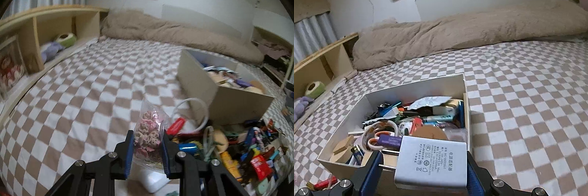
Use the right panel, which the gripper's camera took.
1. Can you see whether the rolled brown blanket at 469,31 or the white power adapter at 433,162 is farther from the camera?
The rolled brown blanket
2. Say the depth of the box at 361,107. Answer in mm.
435 millimetres
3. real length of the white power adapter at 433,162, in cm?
4.6 centimetres
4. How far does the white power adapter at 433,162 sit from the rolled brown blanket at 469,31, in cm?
92.2 centimetres
